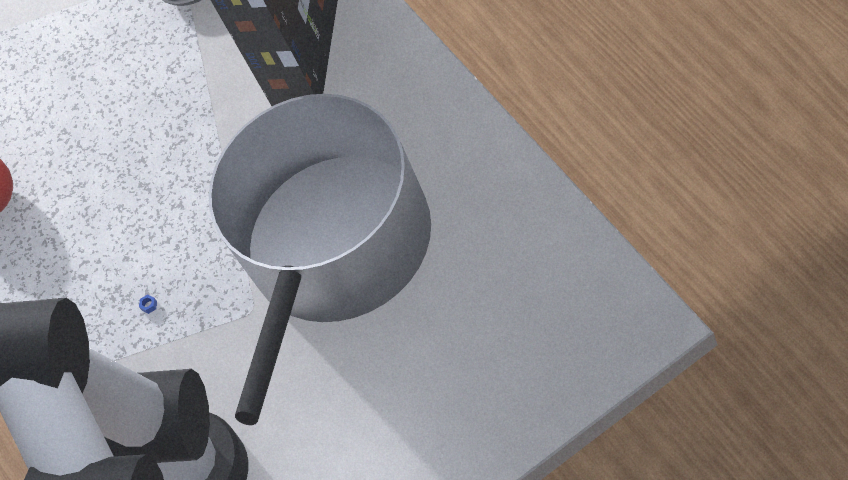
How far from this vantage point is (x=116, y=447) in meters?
2.074

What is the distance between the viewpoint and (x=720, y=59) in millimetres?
3114

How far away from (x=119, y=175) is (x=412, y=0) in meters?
0.975

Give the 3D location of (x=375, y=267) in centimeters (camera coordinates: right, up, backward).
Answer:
(-4.7, -2.7, -220.1)

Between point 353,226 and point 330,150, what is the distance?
0.090 m

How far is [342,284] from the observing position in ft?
7.214

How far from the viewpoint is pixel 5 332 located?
1.799 metres

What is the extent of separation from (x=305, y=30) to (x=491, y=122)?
0.216 metres

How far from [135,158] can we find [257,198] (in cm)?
17.1

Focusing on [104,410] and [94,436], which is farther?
[104,410]

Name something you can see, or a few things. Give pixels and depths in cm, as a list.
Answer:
- pot (315, 213): 232.6 cm

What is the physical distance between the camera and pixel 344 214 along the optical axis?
231.7cm

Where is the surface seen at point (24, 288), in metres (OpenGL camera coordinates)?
(-0.419, -0.051, -2.378)

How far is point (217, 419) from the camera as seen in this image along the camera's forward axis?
219.9cm

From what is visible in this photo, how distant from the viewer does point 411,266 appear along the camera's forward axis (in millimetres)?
2251

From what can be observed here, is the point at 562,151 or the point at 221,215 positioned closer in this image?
the point at 221,215

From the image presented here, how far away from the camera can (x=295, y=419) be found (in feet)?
7.276

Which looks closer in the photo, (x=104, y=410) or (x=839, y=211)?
(x=104, y=410)
